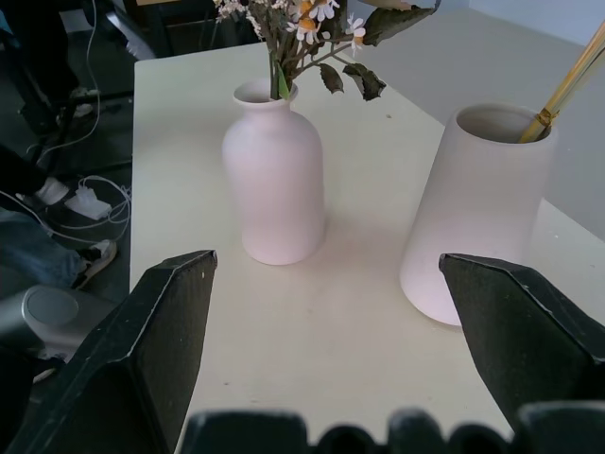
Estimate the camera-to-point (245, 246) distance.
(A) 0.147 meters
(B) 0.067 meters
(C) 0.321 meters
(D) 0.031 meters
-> C
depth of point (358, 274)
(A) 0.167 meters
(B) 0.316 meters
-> B
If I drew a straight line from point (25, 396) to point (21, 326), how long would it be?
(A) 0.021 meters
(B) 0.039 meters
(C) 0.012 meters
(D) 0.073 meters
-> D
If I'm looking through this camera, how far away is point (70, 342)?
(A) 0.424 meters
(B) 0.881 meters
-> A
